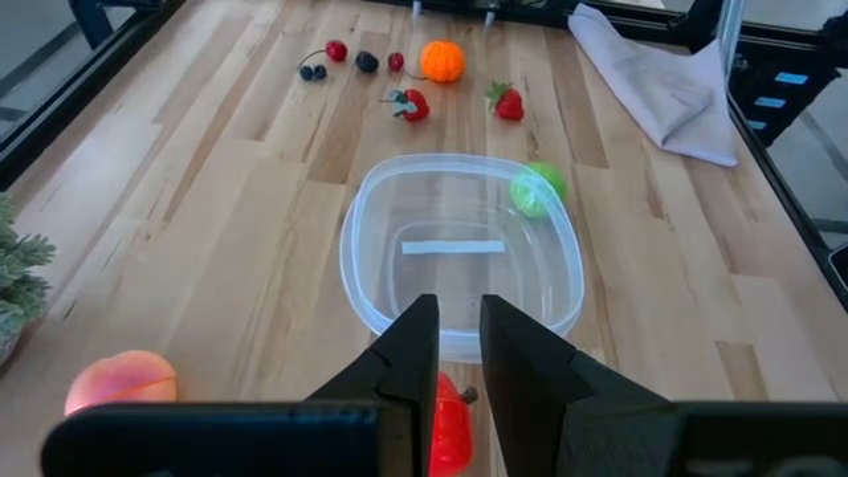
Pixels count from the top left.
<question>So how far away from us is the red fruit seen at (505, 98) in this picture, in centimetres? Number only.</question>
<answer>46.8</answer>
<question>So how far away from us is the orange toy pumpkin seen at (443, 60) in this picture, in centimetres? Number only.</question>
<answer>49.1</answer>
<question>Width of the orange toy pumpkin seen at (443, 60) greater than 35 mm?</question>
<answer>yes</answer>
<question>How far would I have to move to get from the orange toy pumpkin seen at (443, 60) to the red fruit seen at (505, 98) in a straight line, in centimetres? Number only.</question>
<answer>8.8</answer>
